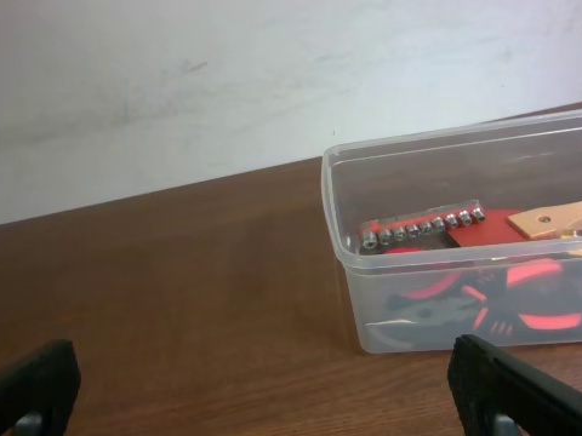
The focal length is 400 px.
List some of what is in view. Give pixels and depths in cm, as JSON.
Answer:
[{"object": "pale wall", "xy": [121, 85], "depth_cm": 52.8}]

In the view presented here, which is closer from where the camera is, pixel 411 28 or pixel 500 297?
pixel 500 297

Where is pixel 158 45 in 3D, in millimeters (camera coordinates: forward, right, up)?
(511, -177, 230)

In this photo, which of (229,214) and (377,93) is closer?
(229,214)

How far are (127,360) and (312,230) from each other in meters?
0.230

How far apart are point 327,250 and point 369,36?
1.055ft

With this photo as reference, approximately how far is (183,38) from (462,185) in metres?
0.390

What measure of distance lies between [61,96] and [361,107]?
42.9 centimetres

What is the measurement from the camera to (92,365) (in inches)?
12.79

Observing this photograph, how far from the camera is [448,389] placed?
0.262 meters

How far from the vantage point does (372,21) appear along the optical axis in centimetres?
53.9

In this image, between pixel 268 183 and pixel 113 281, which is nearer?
pixel 113 281

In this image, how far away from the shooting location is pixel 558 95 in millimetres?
636

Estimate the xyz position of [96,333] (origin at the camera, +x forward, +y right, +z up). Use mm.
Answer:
(357, -183, -109)

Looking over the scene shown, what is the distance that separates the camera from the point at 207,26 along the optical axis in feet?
1.673

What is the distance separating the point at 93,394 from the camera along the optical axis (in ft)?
0.981

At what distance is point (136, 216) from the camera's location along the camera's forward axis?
21.75 inches

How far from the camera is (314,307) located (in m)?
0.345
